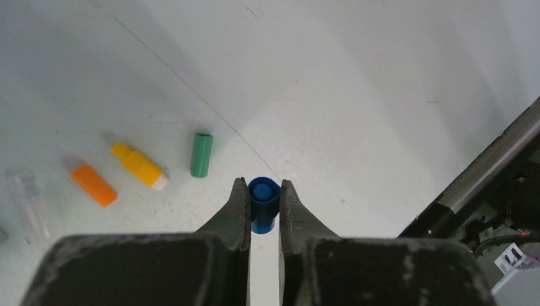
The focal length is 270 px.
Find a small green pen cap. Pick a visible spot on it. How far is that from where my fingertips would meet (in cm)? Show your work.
Where the fingertips would meet: at (267, 186), depth ~ 14.9 cm
Small green pen cap: at (203, 140), depth ~ 18.8 cm
Forward = object depth - fingertip depth = 18.8 - 14.9 = 3.9 cm
Right of the fingertips ~ -4.5 cm
Down from the fingertips ~ -2.7 cm
Straight-line distance = sqrt(forward**2 + right**2 + down**2) = sqrt(3.9**2 + (-4.5)**2 + (-2.7)**2) = 6.5 cm
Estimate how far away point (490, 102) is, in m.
0.26
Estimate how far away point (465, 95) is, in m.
0.25
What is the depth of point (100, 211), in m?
0.19
